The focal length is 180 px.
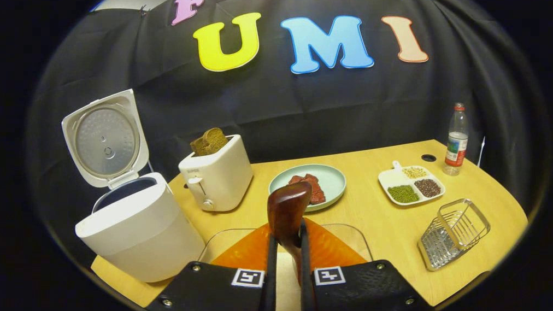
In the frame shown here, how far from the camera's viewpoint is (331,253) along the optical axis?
9.1 centimetres

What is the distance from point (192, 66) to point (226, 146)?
1.724 ft

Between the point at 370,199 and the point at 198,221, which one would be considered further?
the point at 198,221

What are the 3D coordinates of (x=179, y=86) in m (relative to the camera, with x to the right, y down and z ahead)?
(-0.463, -0.358, 0.680)

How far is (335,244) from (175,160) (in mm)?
946

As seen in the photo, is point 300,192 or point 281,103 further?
point 281,103

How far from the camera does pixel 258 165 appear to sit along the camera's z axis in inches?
27.61

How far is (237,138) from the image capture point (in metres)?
0.519

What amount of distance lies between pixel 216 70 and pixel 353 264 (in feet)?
2.615

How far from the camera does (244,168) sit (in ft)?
1.741

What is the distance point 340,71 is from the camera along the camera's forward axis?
1.932 feet

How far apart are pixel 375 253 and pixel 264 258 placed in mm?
248

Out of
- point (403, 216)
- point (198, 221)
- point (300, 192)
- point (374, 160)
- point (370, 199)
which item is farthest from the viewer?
point (374, 160)

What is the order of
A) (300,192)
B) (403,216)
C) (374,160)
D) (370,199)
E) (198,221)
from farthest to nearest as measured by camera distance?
(374,160) > (198,221) > (370,199) > (403,216) > (300,192)

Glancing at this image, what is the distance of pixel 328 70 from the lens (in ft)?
1.954

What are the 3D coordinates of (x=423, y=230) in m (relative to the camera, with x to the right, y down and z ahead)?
(0.276, 0.169, 0.217)

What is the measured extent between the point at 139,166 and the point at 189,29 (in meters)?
0.742

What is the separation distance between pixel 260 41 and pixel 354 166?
0.662 meters

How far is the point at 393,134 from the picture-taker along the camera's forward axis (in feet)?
2.106

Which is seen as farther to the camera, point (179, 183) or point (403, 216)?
point (179, 183)

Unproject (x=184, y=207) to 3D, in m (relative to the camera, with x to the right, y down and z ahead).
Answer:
(-0.290, 0.187, 0.481)

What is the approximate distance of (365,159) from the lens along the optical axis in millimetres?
556

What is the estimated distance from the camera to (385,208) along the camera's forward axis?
12.50 inches
